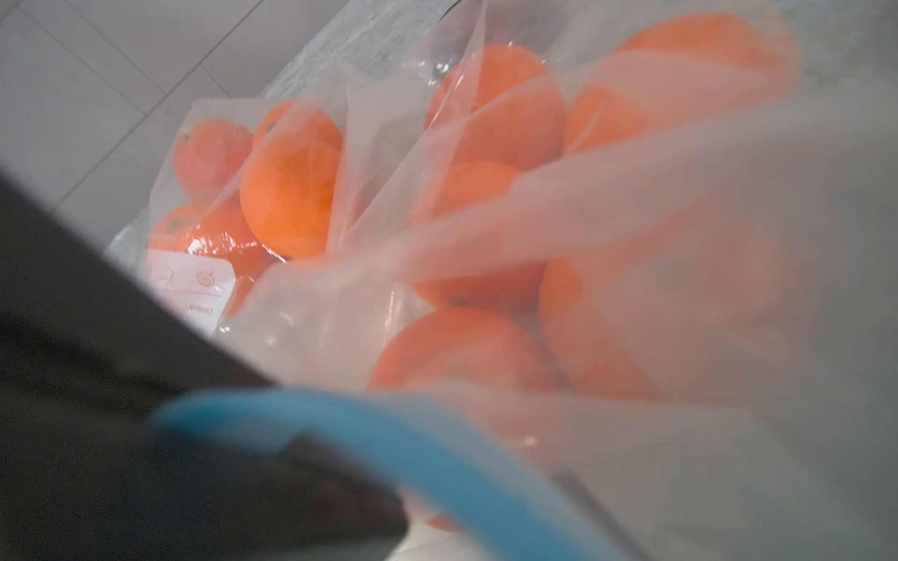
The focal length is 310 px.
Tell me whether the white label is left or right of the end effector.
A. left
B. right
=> A. left
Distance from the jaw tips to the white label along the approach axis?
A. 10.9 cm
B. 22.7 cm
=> A. 10.9 cm
